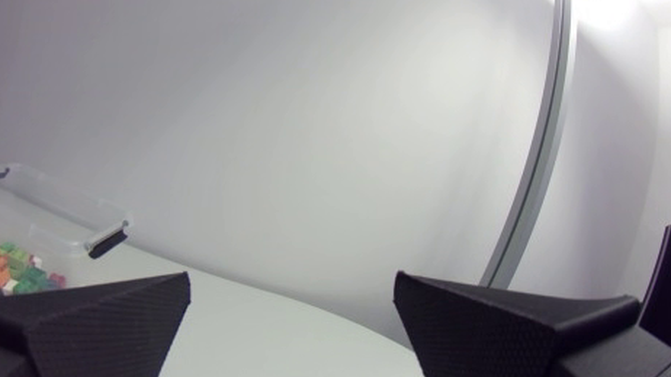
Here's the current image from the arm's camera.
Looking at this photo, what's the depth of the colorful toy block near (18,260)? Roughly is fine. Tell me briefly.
About 12 inches from the camera.
